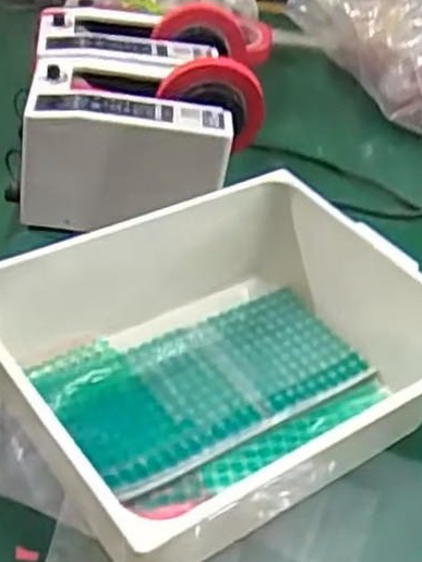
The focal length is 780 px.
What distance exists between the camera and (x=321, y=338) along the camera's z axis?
0.750 metres

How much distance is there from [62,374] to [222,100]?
13.22 inches

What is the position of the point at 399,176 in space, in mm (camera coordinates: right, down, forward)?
(274, -151, 1146)

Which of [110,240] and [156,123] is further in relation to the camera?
[156,123]

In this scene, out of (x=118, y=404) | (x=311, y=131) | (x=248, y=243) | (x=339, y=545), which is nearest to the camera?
(x=339, y=545)

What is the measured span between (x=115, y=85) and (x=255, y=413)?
0.371m

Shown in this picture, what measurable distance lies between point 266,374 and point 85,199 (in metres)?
0.312

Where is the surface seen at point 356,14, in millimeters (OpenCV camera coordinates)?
(216, -396, 1179)

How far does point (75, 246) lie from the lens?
667mm

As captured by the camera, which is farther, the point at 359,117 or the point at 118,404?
the point at 359,117

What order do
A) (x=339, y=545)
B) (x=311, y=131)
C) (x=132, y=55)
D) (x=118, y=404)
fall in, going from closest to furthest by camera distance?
(x=339, y=545) < (x=118, y=404) < (x=132, y=55) < (x=311, y=131)

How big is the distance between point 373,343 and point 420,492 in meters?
0.233

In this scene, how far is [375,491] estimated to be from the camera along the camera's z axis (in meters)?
0.640

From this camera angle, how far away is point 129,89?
0.814 meters

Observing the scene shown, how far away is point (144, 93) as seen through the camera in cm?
80.6

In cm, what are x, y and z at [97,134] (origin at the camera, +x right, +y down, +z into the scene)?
(-11.4, -14.7, 78.9)

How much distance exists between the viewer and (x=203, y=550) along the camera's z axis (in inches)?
22.48

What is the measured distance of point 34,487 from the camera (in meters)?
0.610

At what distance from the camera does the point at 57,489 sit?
619 mm

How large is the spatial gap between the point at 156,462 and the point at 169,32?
544mm

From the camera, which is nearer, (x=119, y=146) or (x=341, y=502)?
(x=341, y=502)

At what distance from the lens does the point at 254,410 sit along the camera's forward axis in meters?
0.674

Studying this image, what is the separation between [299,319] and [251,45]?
0.615 meters
